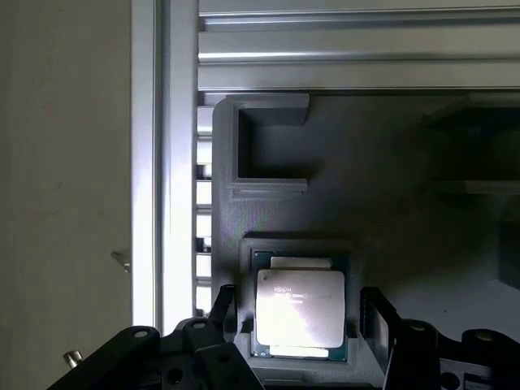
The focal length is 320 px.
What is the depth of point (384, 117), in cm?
15.6
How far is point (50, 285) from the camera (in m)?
1.077
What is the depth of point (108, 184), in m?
1.051
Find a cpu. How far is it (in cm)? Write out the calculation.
Pixel: (298, 313)
Opposite edges: (297, 358), (300, 250)
Size in the image = sqrt((300 - 297)^2 + (358 - 250)^2) = 108 px
True size: about 5.2 cm
Depth = focal length * true size / size in the image = 320 * 5.2 / 108 = 15.4 cm
